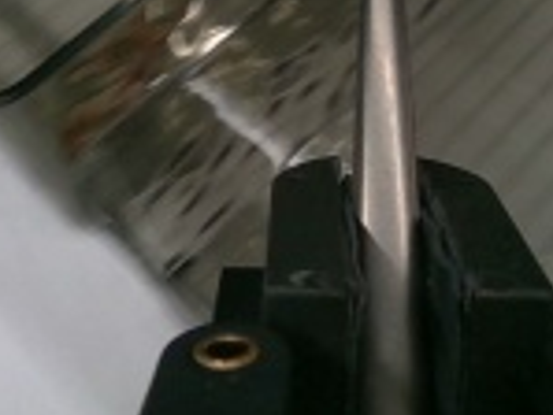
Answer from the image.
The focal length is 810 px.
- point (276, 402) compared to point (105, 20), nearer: Point (276, 402)
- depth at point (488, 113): 23.4 cm
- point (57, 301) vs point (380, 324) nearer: Point (380, 324)
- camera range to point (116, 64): 17.6 cm
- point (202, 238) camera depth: 22.5 cm
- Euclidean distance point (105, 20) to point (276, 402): 11.9 cm
